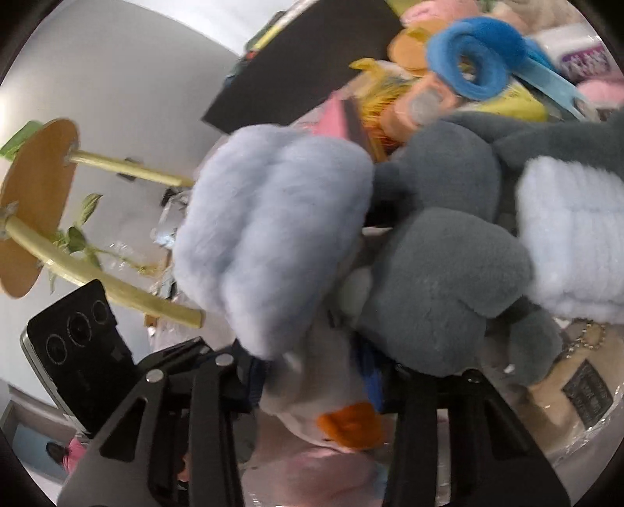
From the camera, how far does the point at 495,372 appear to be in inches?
2.78

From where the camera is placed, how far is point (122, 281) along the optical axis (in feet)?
0.781

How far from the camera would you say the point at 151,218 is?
77.5 centimetres

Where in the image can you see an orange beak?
(351, 425)

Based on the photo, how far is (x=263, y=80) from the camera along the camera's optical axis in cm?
25.4

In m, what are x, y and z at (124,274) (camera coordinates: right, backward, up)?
(-0.668, -0.646, -0.078)

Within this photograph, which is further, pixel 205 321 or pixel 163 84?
pixel 163 84

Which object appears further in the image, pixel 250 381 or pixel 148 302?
pixel 148 302

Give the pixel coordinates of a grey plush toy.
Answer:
(441,265)

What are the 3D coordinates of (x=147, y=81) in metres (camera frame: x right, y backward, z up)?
(-0.787, -0.699, 0.813)

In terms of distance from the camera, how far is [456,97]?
9.5cm

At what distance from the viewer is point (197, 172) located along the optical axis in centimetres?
87.8

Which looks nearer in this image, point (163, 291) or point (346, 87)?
point (346, 87)

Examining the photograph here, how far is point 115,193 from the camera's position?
2.178 ft

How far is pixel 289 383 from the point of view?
8.1 centimetres

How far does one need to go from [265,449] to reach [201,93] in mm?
1338

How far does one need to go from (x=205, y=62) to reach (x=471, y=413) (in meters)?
1.529

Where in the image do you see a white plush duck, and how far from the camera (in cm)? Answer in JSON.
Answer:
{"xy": [312, 402], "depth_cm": 8.3}

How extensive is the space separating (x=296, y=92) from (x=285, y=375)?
12.83 inches

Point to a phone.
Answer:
[78, 355]

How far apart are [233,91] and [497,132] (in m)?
0.334
